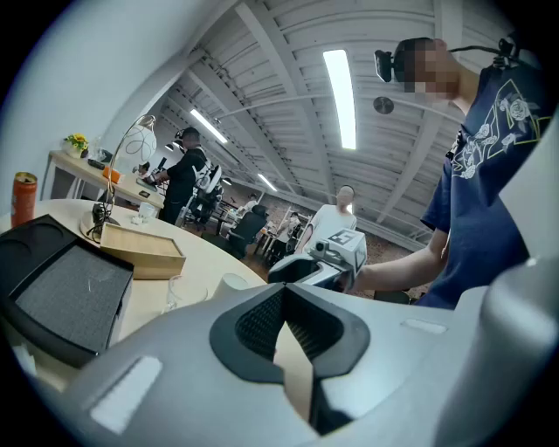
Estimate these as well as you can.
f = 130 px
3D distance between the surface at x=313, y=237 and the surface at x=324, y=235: 0.11 metres.
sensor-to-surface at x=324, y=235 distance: 1.19 metres.
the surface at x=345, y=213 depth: 1.20 metres.
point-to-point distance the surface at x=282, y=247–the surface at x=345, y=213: 2.30 metres.
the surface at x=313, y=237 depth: 1.23 metres.
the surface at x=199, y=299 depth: 0.28 metres.
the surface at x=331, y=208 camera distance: 1.27 metres.
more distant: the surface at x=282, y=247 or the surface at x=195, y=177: The surface at x=282, y=247.
